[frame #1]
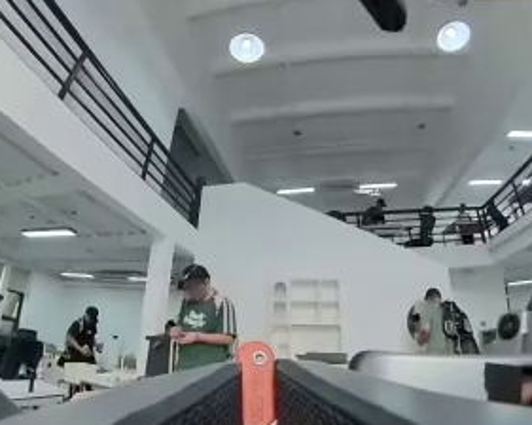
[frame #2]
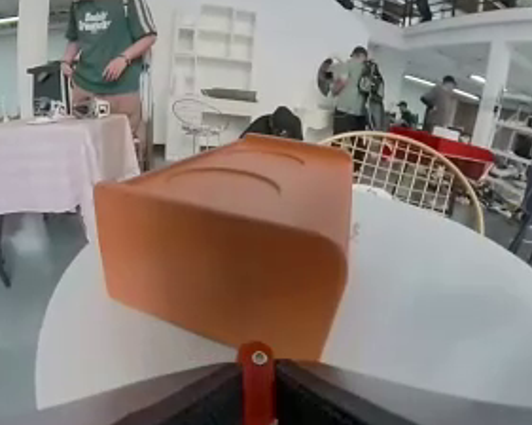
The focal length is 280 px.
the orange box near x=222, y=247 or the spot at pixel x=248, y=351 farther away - the orange box near x=222, y=247
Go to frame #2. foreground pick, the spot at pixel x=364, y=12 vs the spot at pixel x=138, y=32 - the spot at pixel x=138, y=32
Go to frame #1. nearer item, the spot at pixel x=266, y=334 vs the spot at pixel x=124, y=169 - the spot at pixel x=124, y=169
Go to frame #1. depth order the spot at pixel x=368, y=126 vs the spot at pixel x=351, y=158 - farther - the spot at pixel x=351, y=158
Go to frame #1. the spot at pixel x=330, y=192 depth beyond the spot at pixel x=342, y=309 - 3.90 m
